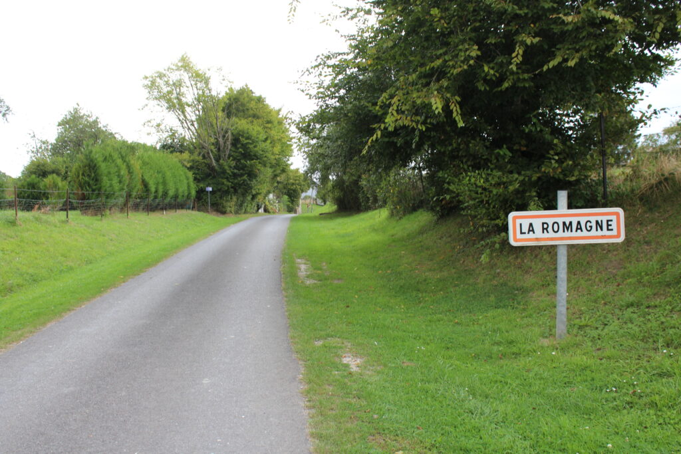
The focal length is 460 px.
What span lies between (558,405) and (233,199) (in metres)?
42.3

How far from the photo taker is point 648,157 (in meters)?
8.16

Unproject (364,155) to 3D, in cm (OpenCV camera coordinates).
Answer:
(63, -183, 1187)

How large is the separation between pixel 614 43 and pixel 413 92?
2.85 metres

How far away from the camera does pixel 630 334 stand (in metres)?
4.91

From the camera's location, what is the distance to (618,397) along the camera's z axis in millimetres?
3867

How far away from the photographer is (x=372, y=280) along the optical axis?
1038cm

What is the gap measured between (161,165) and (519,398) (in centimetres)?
3290

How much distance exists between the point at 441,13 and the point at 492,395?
222 inches

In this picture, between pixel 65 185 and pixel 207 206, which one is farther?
pixel 207 206

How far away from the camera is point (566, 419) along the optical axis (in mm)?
3623

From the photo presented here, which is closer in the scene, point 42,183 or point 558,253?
point 558,253

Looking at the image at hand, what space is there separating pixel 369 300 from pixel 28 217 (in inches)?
548

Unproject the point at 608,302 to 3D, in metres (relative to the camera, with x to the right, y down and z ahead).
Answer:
(3.40, 0.96, 5.85)

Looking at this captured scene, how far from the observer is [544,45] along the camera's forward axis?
6.95m

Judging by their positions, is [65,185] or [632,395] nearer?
[632,395]

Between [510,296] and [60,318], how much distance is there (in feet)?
24.3

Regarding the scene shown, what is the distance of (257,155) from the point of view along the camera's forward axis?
141 ft

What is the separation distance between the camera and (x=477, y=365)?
5.01 metres

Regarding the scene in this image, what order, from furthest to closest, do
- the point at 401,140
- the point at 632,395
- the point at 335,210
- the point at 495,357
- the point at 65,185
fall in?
the point at 335,210, the point at 65,185, the point at 401,140, the point at 495,357, the point at 632,395

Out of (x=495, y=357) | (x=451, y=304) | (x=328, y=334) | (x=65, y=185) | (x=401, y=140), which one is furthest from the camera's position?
(x=65, y=185)

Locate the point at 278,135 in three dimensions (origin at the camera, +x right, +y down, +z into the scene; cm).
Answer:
(-626, -927, 4691)

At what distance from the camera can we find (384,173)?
13391 millimetres
